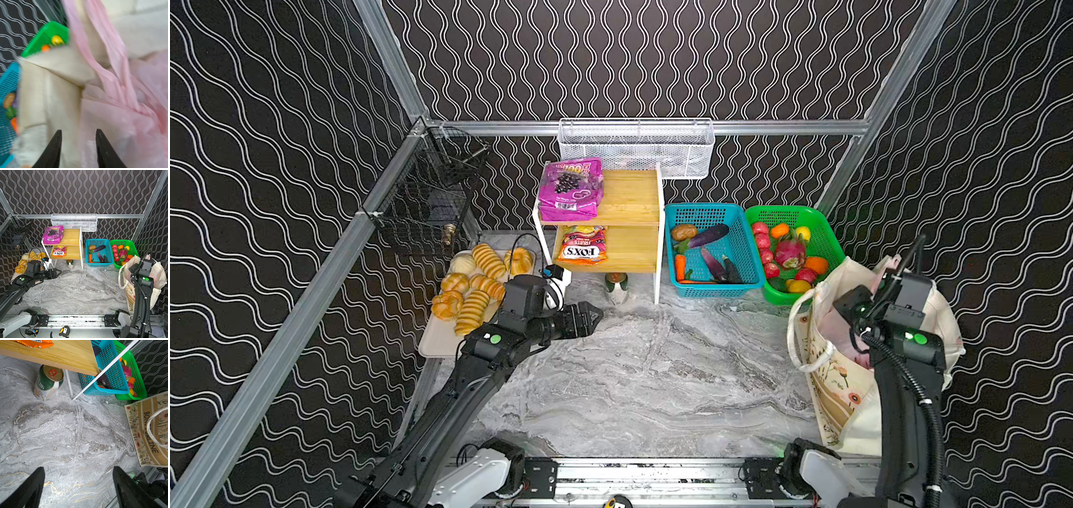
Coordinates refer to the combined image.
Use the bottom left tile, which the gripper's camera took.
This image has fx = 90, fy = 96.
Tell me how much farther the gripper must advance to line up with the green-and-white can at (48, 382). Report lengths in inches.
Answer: 7.5 inches
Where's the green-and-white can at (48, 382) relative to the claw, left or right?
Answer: left
